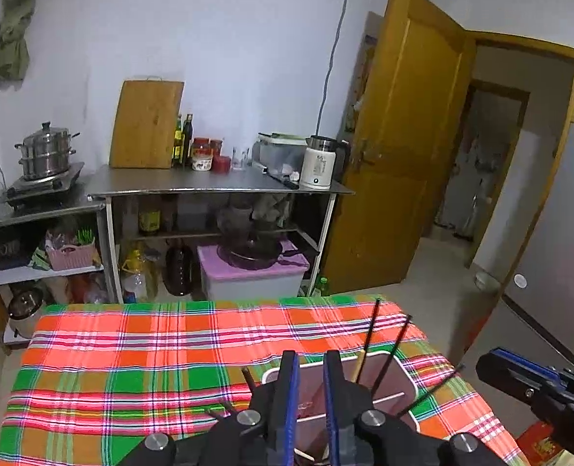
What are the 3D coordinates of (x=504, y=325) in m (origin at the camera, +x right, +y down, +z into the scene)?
(0.869, 0.340, 0.922)

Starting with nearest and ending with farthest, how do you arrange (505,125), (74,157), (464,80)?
(74,157) → (464,80) → (505,125)

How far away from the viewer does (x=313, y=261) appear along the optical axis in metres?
1.593

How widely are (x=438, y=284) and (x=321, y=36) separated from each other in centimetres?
208.5

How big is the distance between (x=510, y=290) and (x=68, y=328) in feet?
4.520

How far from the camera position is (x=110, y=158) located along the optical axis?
1306 millimetres

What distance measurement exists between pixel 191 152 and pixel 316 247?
2.695 ft

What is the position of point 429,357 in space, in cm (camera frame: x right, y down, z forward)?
(25.8, 22.0, 46.3)

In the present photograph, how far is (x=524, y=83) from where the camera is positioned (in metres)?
1.963

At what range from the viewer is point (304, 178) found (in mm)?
1385

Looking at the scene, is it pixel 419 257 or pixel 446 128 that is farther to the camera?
pixel 419 257

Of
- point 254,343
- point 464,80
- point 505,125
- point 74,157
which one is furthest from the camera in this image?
point 505,125

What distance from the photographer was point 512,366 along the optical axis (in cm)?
12.1

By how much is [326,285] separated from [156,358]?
1309mm

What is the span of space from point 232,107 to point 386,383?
4.988 ft

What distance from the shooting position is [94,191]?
3.172 ft

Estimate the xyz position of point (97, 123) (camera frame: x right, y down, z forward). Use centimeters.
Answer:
(-94.7, -58.7, 121.1)

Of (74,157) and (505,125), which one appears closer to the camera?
(74,157)

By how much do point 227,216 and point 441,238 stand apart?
285.0 cm

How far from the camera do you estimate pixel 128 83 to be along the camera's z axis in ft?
3.901

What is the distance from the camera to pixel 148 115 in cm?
127.6

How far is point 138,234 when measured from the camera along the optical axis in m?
1.393

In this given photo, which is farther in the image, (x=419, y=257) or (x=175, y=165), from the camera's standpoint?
(x=419, y=257)
